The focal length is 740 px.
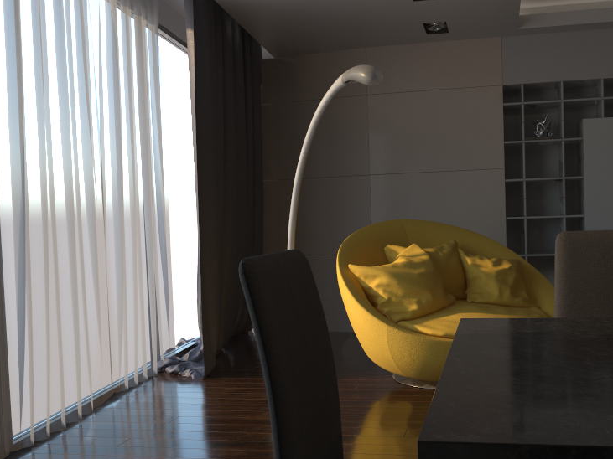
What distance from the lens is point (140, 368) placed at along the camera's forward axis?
189 inches

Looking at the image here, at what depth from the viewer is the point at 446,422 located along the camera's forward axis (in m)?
0.93

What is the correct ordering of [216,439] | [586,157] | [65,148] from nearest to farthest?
[216,439] < [65,148] < [586,157]

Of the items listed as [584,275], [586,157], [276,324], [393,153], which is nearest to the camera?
[276,324]

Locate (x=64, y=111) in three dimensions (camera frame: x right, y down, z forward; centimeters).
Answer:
(-123, -60, 389)

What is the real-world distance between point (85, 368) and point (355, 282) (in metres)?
1.60

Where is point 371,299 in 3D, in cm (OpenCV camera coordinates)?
(40, 42, 444)

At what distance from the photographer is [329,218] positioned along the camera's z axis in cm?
663

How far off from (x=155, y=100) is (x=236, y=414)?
7.70ft

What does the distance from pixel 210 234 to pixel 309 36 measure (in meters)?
1.95

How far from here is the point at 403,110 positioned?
6366 mm

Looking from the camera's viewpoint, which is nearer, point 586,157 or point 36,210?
point 36,210

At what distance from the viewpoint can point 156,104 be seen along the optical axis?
5192mm

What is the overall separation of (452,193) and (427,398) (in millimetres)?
2597

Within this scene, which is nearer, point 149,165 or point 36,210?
point 36,210

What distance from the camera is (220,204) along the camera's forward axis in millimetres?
5508

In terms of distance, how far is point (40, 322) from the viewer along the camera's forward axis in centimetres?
361

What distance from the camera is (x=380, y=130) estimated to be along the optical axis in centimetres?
642

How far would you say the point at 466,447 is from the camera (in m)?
0.85

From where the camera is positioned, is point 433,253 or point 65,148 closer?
point 65,148

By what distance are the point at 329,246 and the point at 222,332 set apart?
1388mm

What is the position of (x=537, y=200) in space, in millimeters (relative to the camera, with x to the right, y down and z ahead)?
(2052, -257, 6438)

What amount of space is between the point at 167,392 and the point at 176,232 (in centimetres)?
162
